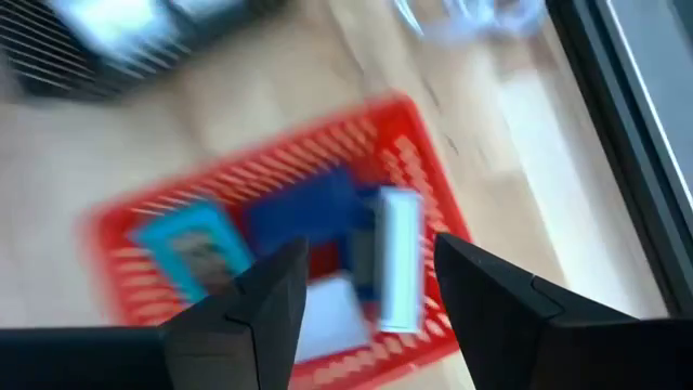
Input: How far above or below the gripper's pointing line does the red tray seen at (371, 139) sit in the in-hand camera? Report lengths in mm.
Output: Up by 19 mm
Input: What's the forward offset of the red tray seen at (371, 139) from the fingertips along the tool axis?
A) 147 mm B) 541 mm C) 77 mm D) 282 mm
Output: C
